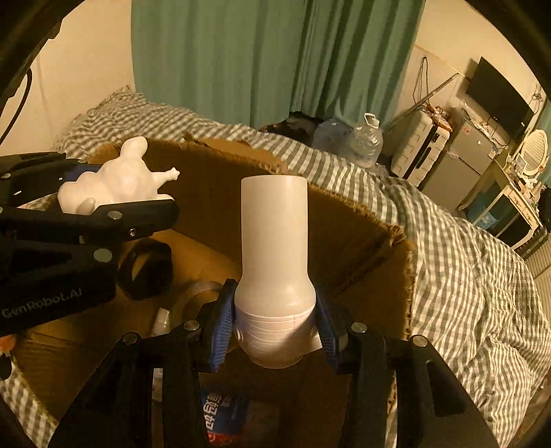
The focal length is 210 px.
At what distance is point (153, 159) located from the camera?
0.164m

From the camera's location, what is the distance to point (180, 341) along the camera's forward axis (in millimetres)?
65

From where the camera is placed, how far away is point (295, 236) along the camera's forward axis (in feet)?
0.303

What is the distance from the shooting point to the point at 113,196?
0.086 meters

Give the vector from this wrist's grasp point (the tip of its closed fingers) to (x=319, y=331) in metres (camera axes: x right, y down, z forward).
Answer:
(0.019, 0.011, -0.038)

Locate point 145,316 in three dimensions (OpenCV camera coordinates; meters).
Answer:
(-0.155, 0.101, 0.202)

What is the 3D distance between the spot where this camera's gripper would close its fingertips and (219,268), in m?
0.137

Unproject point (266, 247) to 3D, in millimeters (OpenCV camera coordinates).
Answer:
(-4, 7, 91)

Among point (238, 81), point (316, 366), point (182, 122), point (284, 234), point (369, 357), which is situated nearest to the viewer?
point (369, 357)

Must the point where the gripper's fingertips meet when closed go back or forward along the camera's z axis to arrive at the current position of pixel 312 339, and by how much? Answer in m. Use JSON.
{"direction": "back", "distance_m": 0.032}

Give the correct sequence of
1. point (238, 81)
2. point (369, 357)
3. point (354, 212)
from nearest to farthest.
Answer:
point (369, 357)
point (354, 212)
point (238, 81)

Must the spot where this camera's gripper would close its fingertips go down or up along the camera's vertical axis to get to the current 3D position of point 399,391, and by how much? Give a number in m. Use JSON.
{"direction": "down", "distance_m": 0.023}

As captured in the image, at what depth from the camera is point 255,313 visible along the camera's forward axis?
3.54 inches

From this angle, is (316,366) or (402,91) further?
(402,91)

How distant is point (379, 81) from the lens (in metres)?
1.303

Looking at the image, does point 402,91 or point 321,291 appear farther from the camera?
point 402,91

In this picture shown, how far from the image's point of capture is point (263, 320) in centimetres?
8.9

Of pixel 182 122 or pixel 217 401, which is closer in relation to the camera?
pixel 217 401

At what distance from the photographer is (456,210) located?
1483 mm

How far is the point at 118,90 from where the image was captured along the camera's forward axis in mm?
444

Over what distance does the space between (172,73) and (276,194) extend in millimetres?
1015

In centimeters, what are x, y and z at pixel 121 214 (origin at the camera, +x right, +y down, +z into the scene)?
(-7.0, -0.7, 7.7)

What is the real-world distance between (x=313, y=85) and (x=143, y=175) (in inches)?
83.96

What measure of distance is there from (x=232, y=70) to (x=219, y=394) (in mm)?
1351

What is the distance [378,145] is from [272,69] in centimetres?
96.6

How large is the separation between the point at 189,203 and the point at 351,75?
6.205 feet
